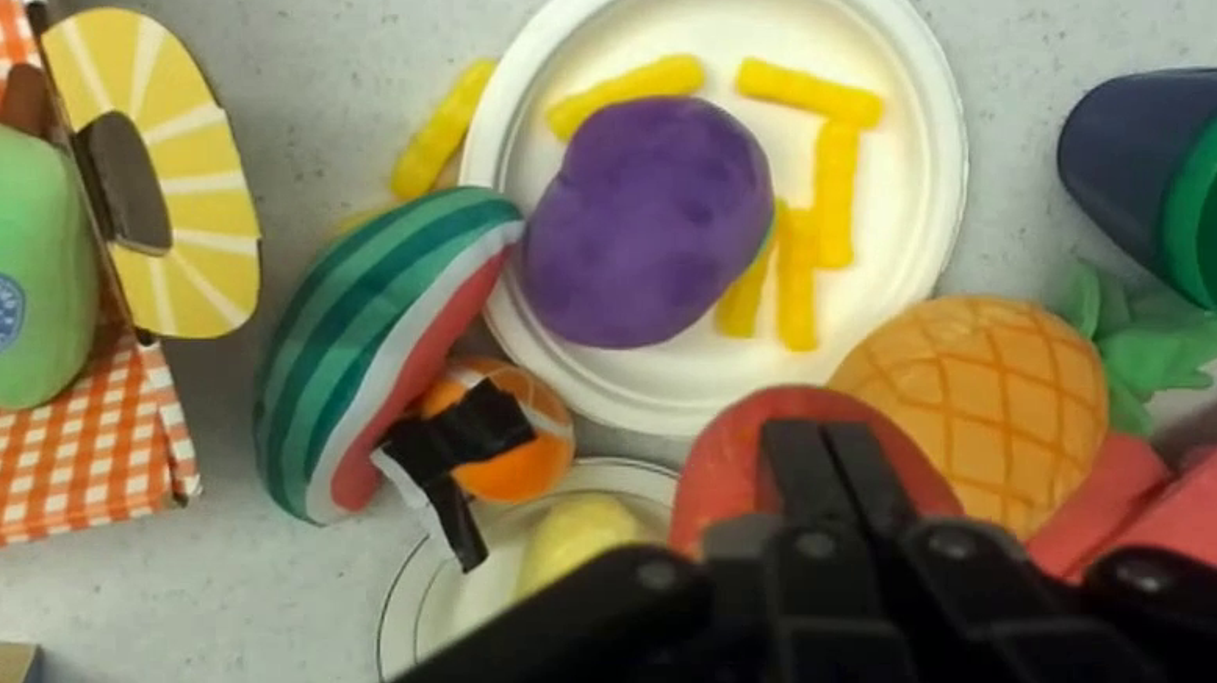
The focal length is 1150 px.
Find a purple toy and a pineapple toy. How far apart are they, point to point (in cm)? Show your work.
Purple toy: at (646, 221), depth ~ 33.2 cm
Pineapple toy: at (984, 404), depth ~ 35.7 cm
Difference across the image ~ 11.9 cm
Depth difference = 35.7 - 33.2 = 2.5 cm
Distance = sqrt(difference across the image**2 + depth difference**2) = sqrt(11.9**2 + 2.5**2) = 12.2 cm
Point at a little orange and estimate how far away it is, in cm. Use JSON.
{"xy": [516, 463], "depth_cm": 36.7}
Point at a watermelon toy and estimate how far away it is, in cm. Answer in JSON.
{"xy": [357, 336], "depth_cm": 33.4}
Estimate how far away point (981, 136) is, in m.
0.412
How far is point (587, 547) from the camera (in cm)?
38.8
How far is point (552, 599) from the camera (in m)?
0.116
